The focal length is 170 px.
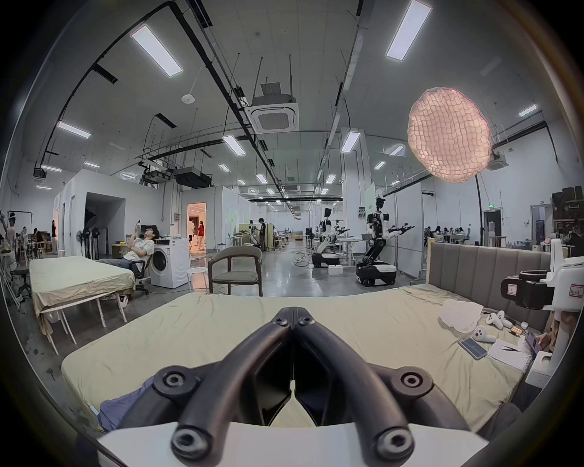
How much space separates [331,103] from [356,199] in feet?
11.927

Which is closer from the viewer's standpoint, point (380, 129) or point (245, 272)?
point (245, 272)

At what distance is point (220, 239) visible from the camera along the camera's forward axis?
6.931 m

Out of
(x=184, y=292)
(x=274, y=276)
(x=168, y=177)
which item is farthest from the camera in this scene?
(x=168, y=177)

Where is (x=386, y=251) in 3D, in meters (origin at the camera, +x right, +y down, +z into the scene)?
(2.364, 0.451, 3.898)

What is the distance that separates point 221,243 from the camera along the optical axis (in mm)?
6886

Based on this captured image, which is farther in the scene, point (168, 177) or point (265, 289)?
point (168, 177)

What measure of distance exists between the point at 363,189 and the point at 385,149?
282.7 cm

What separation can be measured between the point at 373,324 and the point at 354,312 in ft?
0.541

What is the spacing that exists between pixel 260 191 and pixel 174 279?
6649mm

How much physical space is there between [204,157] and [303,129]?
4703 millimetres

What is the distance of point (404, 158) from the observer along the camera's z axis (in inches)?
276.60

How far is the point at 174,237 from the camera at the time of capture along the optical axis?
8.157 feet

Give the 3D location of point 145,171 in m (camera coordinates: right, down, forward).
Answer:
(-6.278, -2.681, 5.287)

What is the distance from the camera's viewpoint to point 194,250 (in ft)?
22.565

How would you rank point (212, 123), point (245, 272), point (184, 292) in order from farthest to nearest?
point (212, 123) → point (184, 292) → point (245, 272)

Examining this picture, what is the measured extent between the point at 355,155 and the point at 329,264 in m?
4.726

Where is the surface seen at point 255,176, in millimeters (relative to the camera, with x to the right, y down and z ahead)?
(-1877, -2926, 8392)

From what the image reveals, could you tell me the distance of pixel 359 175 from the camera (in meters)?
6.194

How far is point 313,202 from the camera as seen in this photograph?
26.292 feet

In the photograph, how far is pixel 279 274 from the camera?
3.914 m

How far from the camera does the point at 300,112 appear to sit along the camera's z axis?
5219 millimetres

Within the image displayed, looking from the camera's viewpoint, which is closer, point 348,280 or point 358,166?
point 348,280
